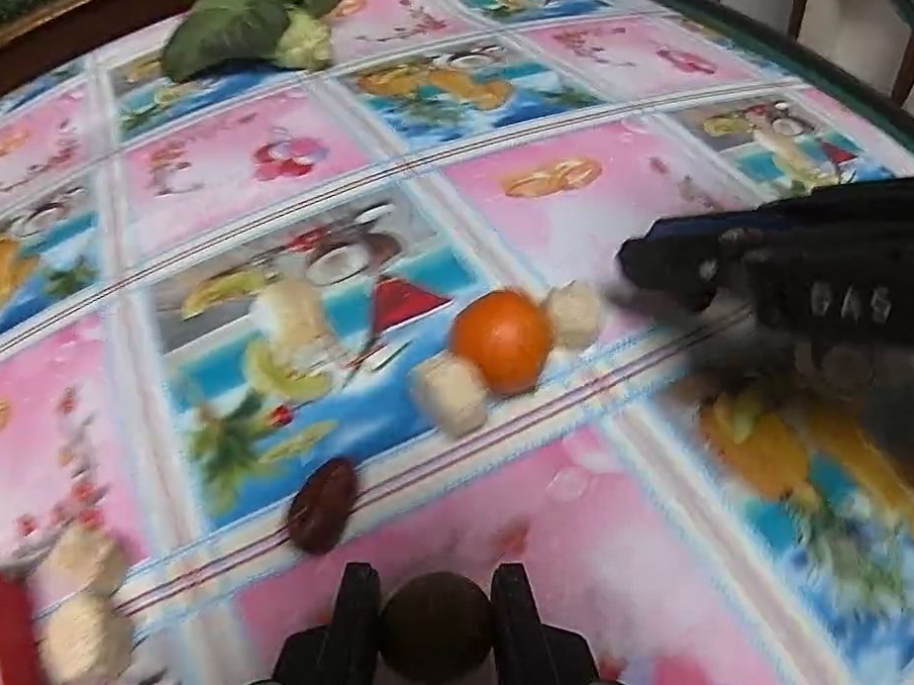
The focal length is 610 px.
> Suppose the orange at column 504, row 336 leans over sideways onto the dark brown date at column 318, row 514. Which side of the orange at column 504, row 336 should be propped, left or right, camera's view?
Left.
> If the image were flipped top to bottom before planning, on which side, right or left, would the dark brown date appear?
Left.
